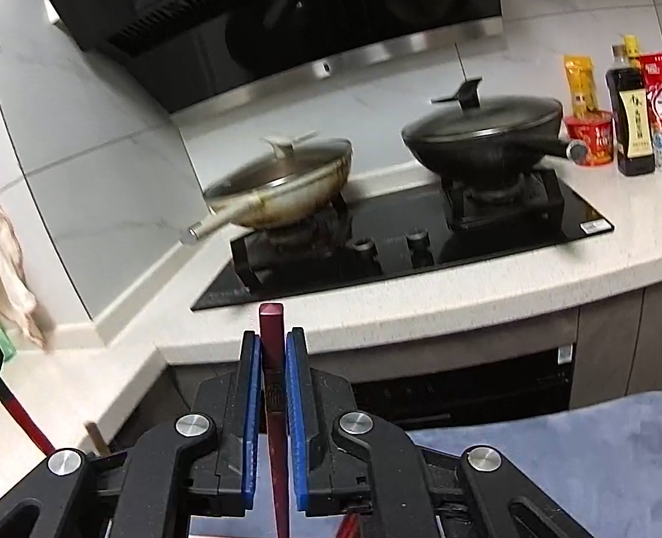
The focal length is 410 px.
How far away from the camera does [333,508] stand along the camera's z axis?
69 millimetres

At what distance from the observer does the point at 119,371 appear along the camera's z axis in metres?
0.606

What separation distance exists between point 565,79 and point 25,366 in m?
1.463

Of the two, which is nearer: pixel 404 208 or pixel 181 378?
pixel 181 378

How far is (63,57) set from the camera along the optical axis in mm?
657

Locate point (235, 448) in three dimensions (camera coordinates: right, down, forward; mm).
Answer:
(-18, 36, 76)

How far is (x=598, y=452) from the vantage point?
1.065ft

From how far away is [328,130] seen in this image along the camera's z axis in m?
1.032

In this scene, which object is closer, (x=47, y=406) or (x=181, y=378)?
(x=47, y=406)

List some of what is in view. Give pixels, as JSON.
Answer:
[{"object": "dark red chopstick", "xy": [277, 461]}]

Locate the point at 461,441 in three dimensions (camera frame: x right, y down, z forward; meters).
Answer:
(0.146, 0.187, 0.408)

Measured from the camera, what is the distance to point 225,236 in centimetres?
111.6

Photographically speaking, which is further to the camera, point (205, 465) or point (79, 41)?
point (79, 41)

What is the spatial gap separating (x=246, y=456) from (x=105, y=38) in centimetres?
91.3

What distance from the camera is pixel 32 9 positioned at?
0.558 m

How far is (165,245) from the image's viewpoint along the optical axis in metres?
0.949

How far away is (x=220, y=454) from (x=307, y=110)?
1040 mm

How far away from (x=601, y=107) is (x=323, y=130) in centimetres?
77.5
